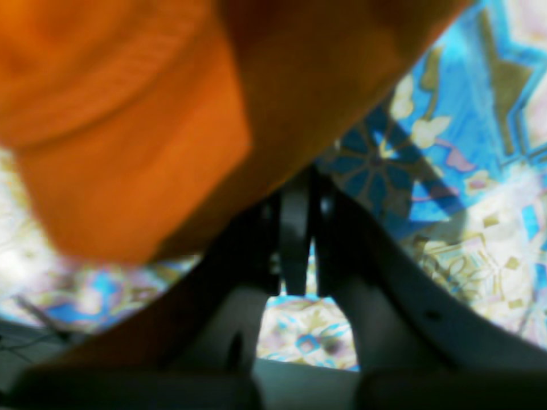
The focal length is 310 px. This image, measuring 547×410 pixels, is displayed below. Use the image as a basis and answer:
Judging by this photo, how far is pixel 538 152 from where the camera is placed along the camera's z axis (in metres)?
0.12

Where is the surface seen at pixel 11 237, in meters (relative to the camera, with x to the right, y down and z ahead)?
(-0.131, 0.016, 0.168)

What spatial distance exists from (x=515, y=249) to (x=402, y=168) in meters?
0.08

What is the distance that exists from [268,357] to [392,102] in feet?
0.57

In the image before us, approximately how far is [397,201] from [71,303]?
18.8 centimetres

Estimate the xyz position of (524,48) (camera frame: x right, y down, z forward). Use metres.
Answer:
(0.088, -0.055, 0.101)

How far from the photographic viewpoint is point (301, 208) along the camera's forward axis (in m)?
0.09

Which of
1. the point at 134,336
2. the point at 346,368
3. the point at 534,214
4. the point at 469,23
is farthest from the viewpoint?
the point at 346,368

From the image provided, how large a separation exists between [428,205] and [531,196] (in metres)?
0.05

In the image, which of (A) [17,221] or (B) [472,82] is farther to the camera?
(A) [17,221]

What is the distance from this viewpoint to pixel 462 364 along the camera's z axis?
0.146ft

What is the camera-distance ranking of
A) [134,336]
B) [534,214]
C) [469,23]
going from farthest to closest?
1. [534,214]
2. [469,23]
3. [134,336]

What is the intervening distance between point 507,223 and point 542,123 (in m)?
0.05

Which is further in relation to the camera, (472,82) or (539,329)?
(539,329)

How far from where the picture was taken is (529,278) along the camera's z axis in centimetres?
15.5

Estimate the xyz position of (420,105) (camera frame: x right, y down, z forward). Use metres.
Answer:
(0.057, -0.038, 0.116)

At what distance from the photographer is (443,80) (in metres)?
0.11

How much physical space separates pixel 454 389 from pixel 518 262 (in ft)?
0.52

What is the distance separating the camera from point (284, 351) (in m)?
0.20

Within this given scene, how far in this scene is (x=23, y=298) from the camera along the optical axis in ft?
0.62

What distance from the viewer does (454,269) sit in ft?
0.51

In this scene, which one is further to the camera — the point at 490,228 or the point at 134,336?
the point at 490,228

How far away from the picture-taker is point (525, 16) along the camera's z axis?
0.315 ft
